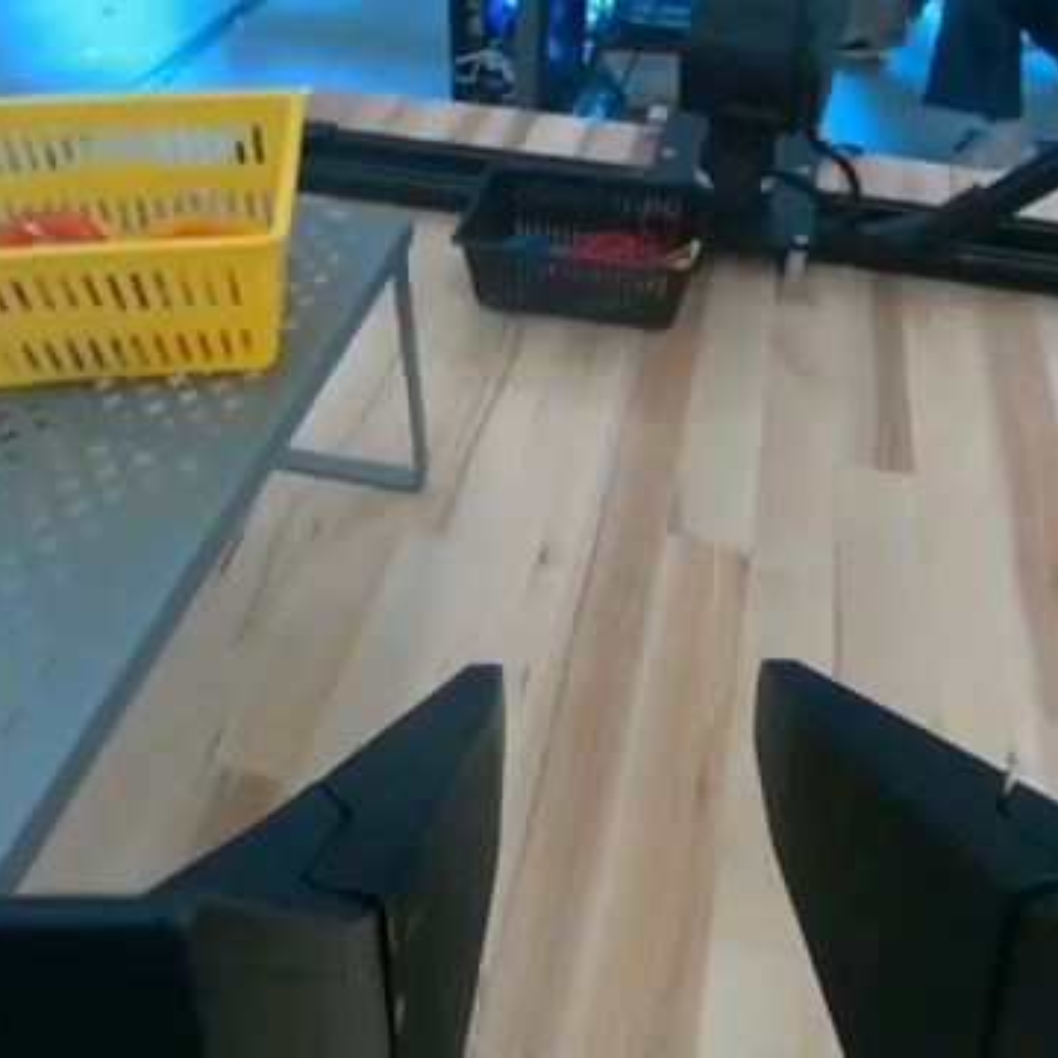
the black bin width	172 millimetres
